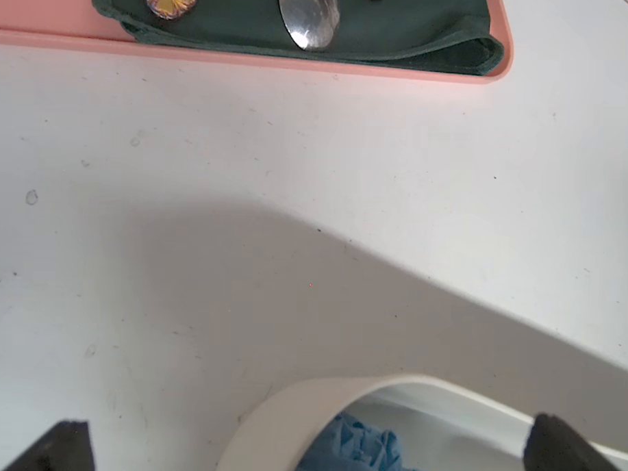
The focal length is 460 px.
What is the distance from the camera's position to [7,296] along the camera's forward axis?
16.9cm

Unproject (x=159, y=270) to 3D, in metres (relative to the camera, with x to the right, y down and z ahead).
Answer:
(-0.064, 0.013, 0.194)

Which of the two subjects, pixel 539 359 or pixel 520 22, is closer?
pixel 539 359

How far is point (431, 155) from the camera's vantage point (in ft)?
0.89

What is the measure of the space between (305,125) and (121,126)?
90 millimetres

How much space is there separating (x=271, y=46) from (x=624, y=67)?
0.34 m

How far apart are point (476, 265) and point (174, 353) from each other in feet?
0.57

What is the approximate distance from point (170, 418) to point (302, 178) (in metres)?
0.11

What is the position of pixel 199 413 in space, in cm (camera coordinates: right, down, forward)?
(-4.6, 6.5, 19.3)

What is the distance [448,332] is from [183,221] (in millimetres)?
150

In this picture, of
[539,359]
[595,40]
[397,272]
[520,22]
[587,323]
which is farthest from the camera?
[595,40]

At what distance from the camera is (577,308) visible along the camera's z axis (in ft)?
1.00

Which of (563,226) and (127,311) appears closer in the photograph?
(127,311)

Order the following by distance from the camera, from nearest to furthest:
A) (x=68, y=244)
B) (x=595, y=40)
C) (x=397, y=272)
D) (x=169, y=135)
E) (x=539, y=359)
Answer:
(x=68, y=244) → (x=169, y=135) → (x=397, y=272) → (x=539, y=359) → (x=595, y=40)

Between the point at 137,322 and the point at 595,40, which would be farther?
the point at 595,40

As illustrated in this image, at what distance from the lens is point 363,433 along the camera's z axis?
0.589 feet

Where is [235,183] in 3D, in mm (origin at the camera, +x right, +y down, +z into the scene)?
(-37, -24, 215)

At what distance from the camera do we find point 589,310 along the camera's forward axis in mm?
310

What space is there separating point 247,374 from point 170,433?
0.04m

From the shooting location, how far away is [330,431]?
168 millimetres

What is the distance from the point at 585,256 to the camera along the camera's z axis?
0.32 m

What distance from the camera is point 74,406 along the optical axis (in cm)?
17.4

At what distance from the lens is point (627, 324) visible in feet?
1.06
